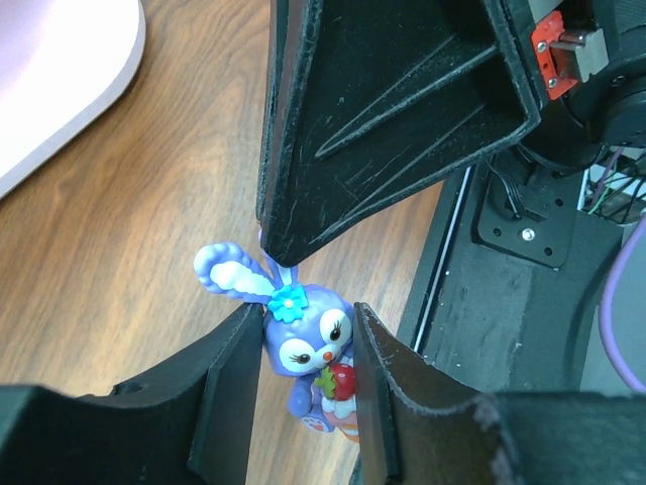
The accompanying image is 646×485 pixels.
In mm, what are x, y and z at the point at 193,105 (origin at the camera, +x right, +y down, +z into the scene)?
(-102, -105, 294)

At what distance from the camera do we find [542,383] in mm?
268

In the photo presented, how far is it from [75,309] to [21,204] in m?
0.08

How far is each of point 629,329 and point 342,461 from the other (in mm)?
226

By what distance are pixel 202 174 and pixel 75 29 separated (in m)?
0.13

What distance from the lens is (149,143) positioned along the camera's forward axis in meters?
0.28

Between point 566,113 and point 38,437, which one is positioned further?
point 566,113

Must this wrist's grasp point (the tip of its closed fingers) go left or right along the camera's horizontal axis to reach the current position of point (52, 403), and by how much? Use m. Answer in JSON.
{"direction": "left", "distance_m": 0.019}

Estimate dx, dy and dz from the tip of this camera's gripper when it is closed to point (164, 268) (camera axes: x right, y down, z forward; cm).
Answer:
(-10.4, -0.9, 11.9)

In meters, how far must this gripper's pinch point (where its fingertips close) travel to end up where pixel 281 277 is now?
0.02

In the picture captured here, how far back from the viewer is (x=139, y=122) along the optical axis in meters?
0.29

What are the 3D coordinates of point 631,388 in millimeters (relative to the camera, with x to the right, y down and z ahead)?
(209, 99, 269)

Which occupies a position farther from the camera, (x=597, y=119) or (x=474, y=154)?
(x=597, y=119)

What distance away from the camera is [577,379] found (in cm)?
27.0

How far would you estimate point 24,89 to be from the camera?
0.26 metres

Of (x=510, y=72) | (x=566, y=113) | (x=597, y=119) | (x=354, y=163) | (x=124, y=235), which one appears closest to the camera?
(x=510, y=72)

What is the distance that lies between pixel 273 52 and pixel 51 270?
0.24 m

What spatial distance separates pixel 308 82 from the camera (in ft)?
0.30

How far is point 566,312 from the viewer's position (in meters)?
0.28

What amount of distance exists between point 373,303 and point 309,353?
14.7cm

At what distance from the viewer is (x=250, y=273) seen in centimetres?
12.9

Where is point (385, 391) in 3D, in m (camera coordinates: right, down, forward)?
(0.010, 0.027, 0.072)

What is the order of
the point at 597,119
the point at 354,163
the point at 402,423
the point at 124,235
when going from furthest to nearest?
the point at 124,235 → the point at 597,119 → the point at 354,163 → the point at 402,423

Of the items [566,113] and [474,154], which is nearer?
[474,154]

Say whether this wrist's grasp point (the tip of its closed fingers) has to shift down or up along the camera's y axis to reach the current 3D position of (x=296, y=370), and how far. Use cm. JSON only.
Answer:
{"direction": "down", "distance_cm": 1.9}

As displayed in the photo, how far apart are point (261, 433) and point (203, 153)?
0.649 feet

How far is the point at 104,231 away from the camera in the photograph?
0.879 ft
